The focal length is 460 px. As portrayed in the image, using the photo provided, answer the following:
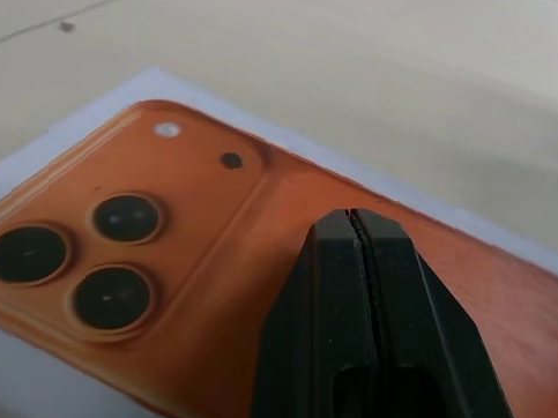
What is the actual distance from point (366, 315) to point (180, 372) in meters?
0.041

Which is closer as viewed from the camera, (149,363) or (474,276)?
(149,363)

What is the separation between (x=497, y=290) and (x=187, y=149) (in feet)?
0.300

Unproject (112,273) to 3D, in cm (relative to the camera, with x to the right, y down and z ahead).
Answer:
(-3.5, 1.3, 9.8)

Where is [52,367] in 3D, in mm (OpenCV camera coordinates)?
(-40, 28, 84)

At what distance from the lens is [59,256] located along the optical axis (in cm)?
9.9

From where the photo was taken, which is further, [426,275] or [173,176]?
[173,176]

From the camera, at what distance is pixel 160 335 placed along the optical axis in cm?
9.1

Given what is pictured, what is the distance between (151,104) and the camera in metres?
0.148

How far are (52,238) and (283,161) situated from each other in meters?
0.064

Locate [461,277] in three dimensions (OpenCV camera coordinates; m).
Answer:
(0.047, 0.018, 0.116)

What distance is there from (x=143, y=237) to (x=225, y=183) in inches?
1.09

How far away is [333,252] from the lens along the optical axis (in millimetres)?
73

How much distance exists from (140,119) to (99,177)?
0.095 ft

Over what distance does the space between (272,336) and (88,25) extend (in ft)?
0.650

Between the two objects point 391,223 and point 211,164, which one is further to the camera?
point 211,164

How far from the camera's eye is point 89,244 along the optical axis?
0.338 feet

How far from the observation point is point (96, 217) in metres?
0.109

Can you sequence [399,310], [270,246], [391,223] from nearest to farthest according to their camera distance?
[399,310], [391,223], [270,246]

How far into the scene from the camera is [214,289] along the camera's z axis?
0.101 m

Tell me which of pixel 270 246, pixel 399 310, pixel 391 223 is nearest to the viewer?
pixel 399 310

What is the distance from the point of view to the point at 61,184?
11.5cm

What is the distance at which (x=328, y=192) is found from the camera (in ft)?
0.427
